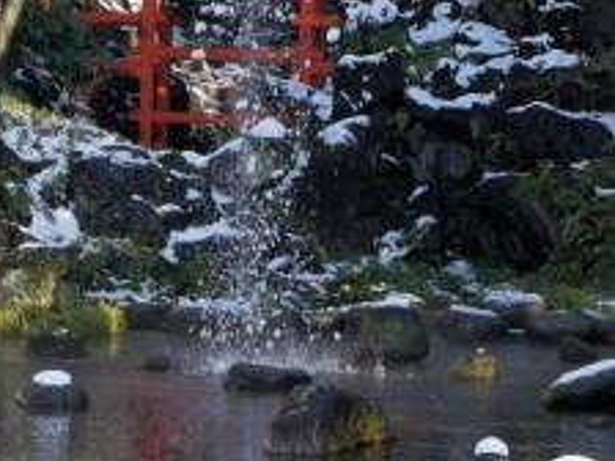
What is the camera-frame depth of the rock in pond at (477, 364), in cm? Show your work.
Opposite edges: (452, 370), (498, 370)
True span across the line of sight ≈ 34.3 cm
Apparent span = 498 − 452 = 46 px
Focal length ≈ 2030 px
Depth = focal length × true span / apparent span = 2030 × 34.3 / 46 = 1513.7 cm
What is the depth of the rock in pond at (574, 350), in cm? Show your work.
Opposite edges: (557, 353), (596, 353)
True span across the line of sight ≈ 32.7 cm
Apparent span = 596 − 557 = 39 px
Depth = focal length × true span / apparent span = 2030 × 32.7 / 39 = 1702.1 cm
